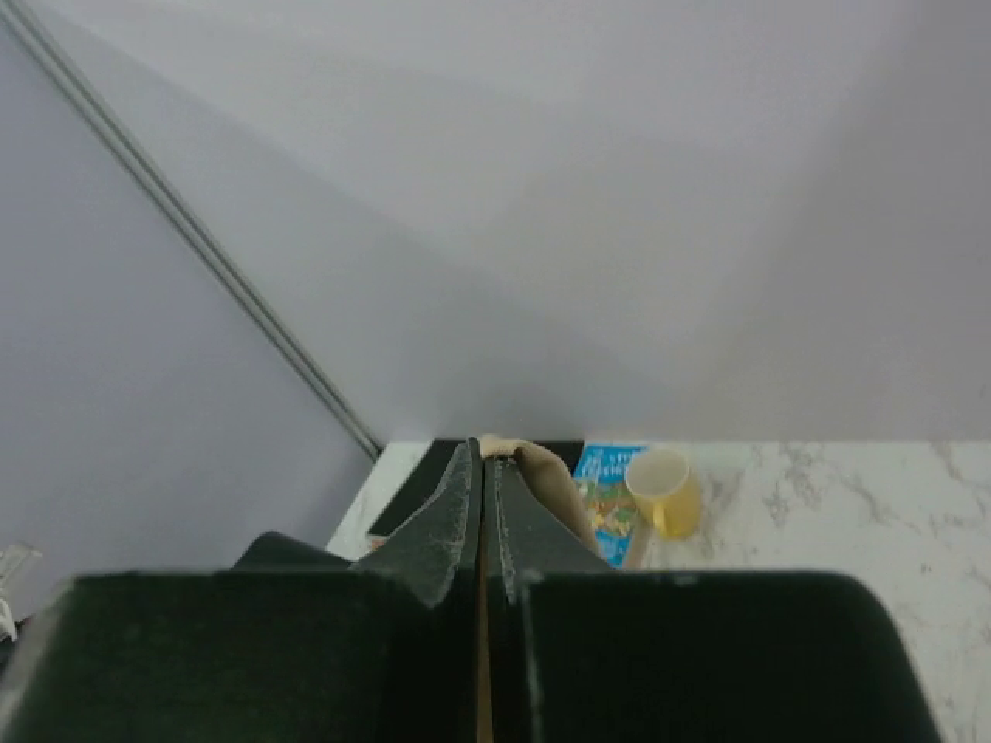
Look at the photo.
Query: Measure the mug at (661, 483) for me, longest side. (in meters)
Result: 0.116 m end to end.
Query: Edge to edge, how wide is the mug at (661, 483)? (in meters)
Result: I'd estimate 0.078 m.
